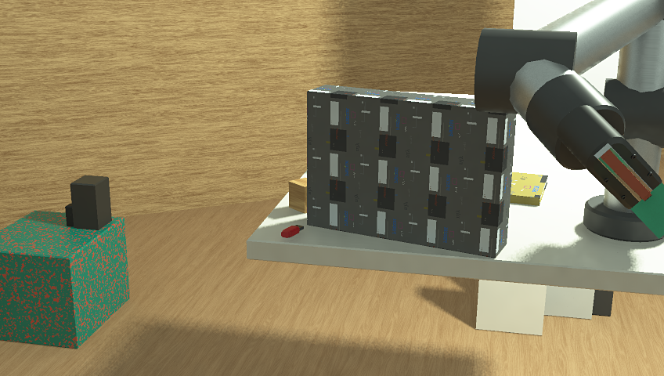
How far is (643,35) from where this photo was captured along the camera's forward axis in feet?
3.643

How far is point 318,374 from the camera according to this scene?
2499mm

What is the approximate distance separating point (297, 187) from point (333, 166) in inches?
4.57

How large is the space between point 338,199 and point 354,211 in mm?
29

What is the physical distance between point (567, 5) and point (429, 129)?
1.695 meters

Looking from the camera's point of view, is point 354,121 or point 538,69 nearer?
point 538,69

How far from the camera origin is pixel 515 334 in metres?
2.758

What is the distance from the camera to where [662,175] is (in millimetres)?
4584

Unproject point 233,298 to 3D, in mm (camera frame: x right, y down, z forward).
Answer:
(-356, 402, 3008)

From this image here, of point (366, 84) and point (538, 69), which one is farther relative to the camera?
point (366, 84)

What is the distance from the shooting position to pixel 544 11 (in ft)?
8.546

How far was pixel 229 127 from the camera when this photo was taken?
393.0 centimetres

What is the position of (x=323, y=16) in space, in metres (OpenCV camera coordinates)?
(-0.039, -0.820, 3.955)

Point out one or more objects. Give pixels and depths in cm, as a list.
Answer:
- USB stick [291,231]: 115.5 cm
- cube [652,211]: 69.9 cm

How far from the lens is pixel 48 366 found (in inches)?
99.60

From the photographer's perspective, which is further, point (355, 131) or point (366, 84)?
point (366, 84)

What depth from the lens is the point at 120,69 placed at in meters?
3.664

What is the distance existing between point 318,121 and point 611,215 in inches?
16.89
